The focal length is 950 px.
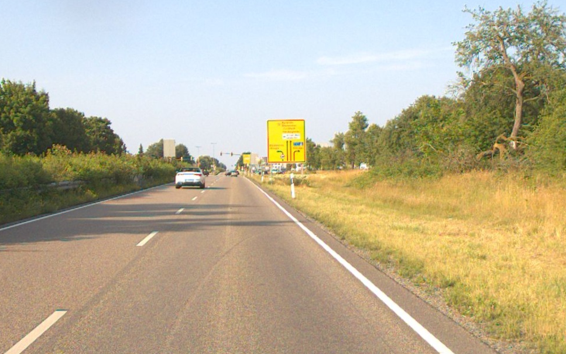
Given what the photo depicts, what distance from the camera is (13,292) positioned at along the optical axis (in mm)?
11302

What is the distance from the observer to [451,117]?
6708 centimetres

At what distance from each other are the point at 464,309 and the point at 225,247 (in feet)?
25.4

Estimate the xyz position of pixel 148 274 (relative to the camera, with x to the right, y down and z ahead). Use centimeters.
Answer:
(-190, 130, 1325)

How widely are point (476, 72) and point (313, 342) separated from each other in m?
55.1

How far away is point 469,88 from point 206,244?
4650 centimetres

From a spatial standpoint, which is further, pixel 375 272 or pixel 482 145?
pixel 482 145

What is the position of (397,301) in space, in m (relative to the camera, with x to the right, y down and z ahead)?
(1.30, 1.35, 10.79)

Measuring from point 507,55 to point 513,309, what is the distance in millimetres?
52252

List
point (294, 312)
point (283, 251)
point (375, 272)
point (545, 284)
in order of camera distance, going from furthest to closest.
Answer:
1. point (283, 251)
2. point (375, 272)
3. point (545, 284)
4. point (294, 312)

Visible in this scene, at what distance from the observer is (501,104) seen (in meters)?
63.7

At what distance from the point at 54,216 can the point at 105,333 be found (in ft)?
65.2

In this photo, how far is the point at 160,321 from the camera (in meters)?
9.26

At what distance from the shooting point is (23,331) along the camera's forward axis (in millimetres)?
8630

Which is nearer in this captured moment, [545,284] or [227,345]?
[227,345]

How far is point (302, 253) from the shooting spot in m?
16.8

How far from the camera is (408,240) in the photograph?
725 inches

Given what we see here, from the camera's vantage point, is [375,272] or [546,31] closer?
[375,272]

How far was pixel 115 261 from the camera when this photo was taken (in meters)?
14.9

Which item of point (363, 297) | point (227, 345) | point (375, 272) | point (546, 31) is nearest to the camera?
point (227, 345)

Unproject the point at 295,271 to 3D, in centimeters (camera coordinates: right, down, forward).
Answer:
(18, 133, 1399)

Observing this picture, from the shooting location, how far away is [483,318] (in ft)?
32.6

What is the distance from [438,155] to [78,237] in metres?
44.8
